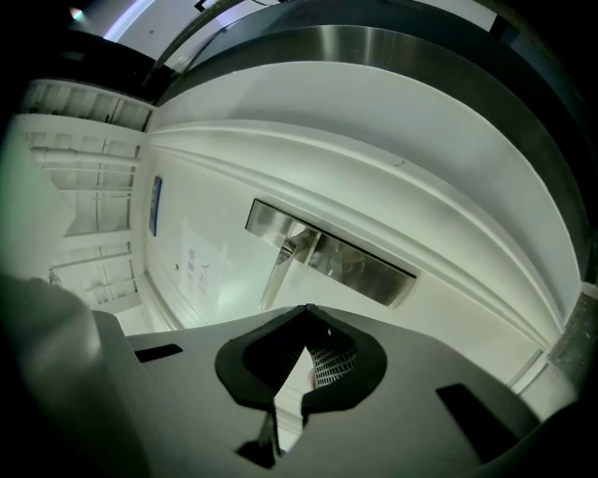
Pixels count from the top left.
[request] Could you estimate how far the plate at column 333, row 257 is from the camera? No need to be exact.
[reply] Roughly 230mm
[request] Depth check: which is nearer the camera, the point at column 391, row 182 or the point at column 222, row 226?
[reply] The point at column 391, row 182
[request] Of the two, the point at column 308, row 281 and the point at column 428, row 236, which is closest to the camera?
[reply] The point at column 428, row 236
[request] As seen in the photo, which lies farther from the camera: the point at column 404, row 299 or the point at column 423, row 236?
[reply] The point at column 404, row 299
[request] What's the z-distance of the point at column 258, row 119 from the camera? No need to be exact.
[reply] Roughly 224mm
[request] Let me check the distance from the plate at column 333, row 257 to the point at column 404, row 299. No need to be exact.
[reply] Roughly 143mm
